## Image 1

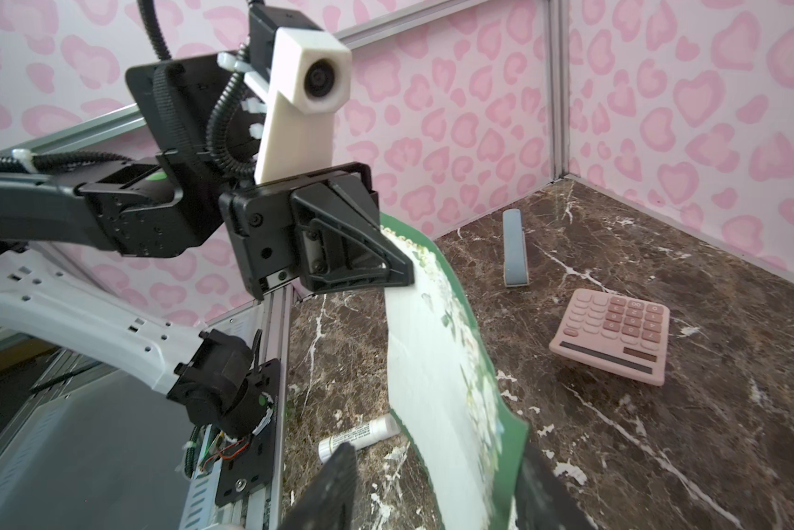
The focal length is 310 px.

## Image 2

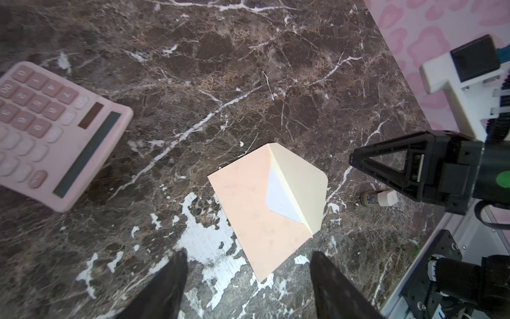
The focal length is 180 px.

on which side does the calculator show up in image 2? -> left
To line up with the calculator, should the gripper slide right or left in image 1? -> right
